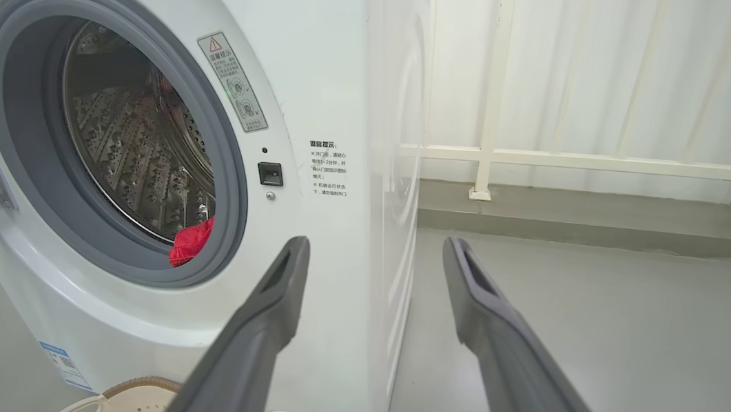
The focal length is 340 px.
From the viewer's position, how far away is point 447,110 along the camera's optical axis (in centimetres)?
106.2

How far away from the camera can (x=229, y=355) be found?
6.2 cm

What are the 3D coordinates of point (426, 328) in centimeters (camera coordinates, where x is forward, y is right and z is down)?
(72.8, 12.8, 26.0)

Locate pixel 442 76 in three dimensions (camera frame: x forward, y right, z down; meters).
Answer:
(1.021, 0.237, -0.397)

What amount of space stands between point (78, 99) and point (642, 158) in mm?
1357

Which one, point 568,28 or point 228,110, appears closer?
point 228,110

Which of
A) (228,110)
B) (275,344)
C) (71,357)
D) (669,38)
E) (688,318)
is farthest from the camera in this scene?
(669,38)

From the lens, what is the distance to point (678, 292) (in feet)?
2.627

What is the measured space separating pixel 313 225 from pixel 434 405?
46.3cm

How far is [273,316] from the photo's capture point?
0.237 feet

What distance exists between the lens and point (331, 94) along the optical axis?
0.786 feet

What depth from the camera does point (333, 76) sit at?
233 millimetres

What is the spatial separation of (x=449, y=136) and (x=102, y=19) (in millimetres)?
968

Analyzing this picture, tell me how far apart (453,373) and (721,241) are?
0.893m

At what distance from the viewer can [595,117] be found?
0.992m

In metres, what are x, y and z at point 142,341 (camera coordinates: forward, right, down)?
(0.448, -0.299, 0.182)

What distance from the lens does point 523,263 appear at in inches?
35.83

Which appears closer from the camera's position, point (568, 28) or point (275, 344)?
point (275, 344)

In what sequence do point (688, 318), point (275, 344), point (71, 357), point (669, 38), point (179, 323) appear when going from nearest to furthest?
point (275, 344)
point (179, 323)
point (71, 357)
point (688, 318)
point (669, 38)

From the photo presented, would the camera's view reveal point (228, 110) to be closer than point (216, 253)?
Yes

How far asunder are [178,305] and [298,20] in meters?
0.374

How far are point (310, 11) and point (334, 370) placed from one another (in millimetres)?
348

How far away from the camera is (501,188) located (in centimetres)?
116.0
